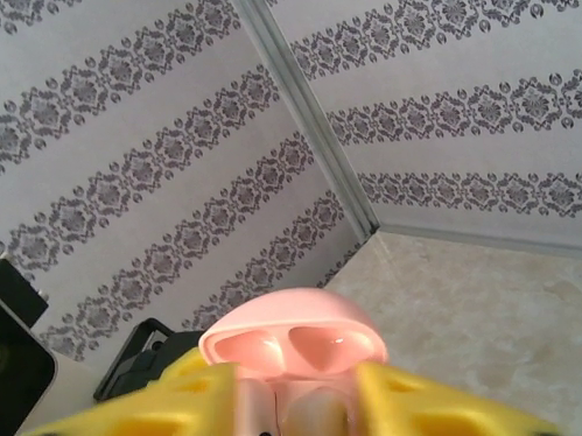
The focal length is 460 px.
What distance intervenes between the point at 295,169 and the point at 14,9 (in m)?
0.48

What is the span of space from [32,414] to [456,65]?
58.1 cm

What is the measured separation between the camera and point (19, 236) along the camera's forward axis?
606 mm

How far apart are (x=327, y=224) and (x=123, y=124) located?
0.42m

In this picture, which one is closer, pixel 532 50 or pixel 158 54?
pixel 532 50

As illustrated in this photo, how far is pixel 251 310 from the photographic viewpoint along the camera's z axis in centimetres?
11.1

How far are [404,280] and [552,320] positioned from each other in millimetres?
232

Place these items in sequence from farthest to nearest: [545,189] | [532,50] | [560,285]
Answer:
[545,189] > [560,285] > [532,50]

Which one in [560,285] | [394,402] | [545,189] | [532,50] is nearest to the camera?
[394,402]

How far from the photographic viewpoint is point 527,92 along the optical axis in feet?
1.74

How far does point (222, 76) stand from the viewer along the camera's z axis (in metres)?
0.75

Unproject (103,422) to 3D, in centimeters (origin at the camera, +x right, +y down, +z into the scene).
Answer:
(-2.8, 3.0, 6.8)

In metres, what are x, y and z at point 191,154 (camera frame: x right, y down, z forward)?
(-0.157, -0.101, 0.732)

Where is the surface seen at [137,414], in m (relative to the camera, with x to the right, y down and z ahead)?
(-0.024, 0.030, 0.071)

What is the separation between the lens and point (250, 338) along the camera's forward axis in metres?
0.11

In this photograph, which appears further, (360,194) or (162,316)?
(360,194)

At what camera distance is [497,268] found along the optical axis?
641 millimetres

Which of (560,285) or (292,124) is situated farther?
(292,124)

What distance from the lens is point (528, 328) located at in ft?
1.76

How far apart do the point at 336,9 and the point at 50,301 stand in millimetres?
575

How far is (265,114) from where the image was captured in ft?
2.62

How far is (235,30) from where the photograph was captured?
754mm

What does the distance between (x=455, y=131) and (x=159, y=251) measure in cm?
47.6
